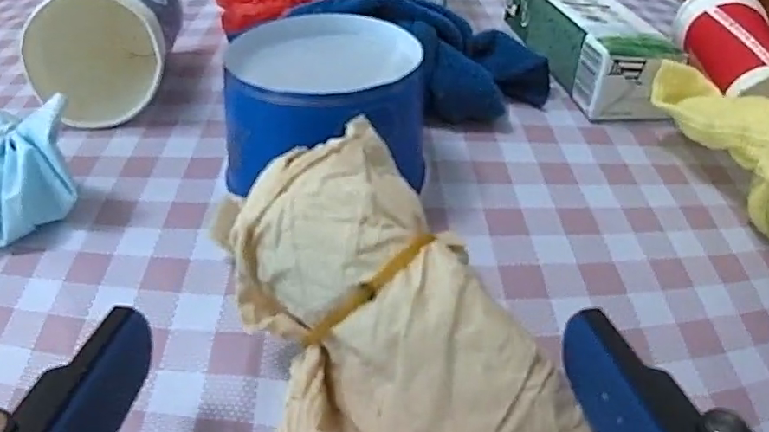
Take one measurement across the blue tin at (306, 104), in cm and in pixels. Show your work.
True span ≈ 6.6 cm
Endpoints: (223, 106), (425, 102)
Span in pixels = √((425 - 223)² + (106 - 102)²) = 202 px
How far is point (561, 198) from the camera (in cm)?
19.2
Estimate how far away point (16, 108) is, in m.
0.248
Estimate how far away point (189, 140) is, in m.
0.223
